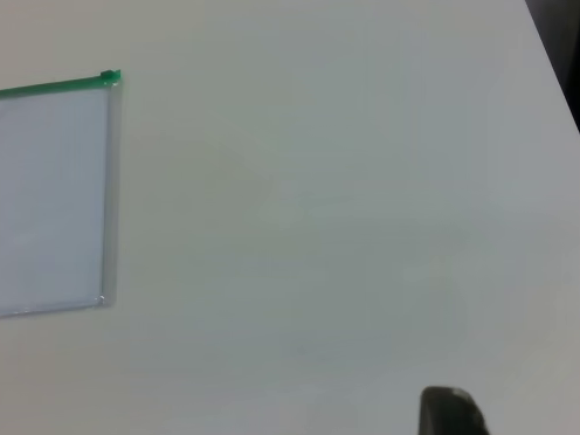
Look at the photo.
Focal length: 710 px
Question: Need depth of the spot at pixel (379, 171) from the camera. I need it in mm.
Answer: 553 millimeters.

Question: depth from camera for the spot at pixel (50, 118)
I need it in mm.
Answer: 590 millimeters.

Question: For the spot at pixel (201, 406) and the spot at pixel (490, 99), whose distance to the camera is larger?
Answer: The spot at pixel (490, 99).

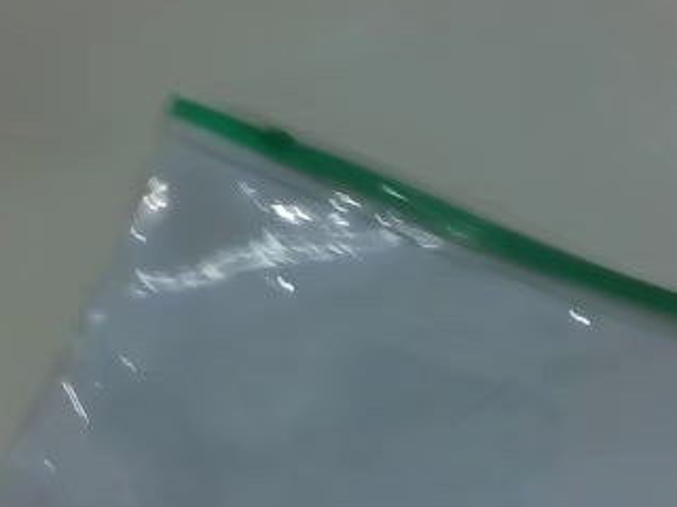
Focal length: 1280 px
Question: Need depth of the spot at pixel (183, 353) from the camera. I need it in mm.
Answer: 464 millimeters.

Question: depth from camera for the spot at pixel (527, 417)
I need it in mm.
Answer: 410 millimeters.

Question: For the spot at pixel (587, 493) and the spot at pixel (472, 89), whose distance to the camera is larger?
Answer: The spot at pixel (472, 89).

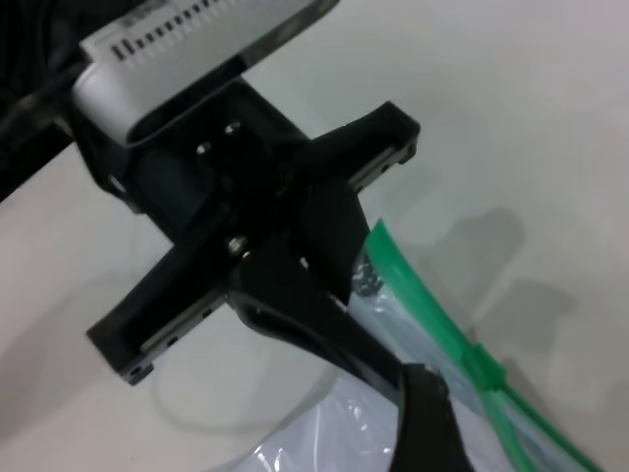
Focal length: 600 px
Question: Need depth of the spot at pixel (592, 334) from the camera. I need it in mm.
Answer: 205 millimeters.

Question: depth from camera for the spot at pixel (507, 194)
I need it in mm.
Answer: 260 millimeters.

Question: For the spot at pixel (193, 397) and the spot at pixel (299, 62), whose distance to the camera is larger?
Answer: The spot at pixel (299, 62).

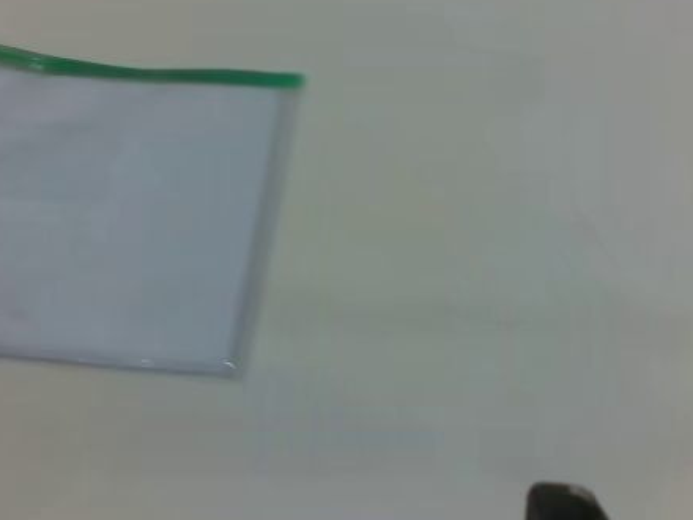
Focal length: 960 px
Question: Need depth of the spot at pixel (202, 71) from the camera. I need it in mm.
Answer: 631 millimeters.

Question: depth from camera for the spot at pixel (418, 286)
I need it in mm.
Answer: 529 millimeters.

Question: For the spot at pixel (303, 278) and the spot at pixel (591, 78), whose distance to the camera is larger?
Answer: The spot at pixel (591, 78).

